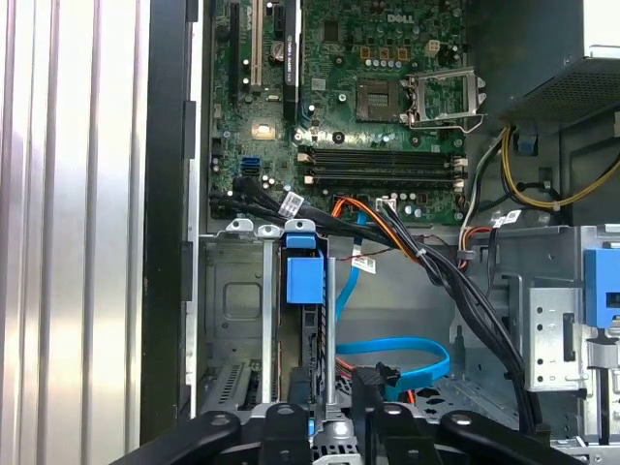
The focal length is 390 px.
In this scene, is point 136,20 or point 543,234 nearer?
point 543,234

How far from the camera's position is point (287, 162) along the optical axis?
36.2 cm

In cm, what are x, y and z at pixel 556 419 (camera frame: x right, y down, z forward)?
(16.1, 11.8, 24.7)

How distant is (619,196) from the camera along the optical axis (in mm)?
314

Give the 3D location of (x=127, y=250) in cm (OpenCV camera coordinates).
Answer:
(-17.2, 1.2, 36.4)

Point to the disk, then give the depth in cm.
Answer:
[302,281], 21.9 cm

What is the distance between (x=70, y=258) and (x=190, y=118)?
23.9cm

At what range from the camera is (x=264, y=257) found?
0.727ft

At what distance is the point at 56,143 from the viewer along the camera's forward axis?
1.196 ft

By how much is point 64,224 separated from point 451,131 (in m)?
0.383

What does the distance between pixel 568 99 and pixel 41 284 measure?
48.5cm

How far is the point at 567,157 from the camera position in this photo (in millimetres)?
384

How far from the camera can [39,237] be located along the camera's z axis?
14.14 inches

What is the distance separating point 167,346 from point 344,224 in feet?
0.518

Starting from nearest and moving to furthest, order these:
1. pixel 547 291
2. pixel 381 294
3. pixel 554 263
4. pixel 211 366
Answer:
pixel 547 291
pixel 554 263
pixel 211 366
pixel 381 294

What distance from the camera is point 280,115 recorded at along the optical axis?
363 millimetres

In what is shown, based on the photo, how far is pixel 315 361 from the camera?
8.89 inches

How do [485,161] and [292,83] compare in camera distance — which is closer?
[292,83]
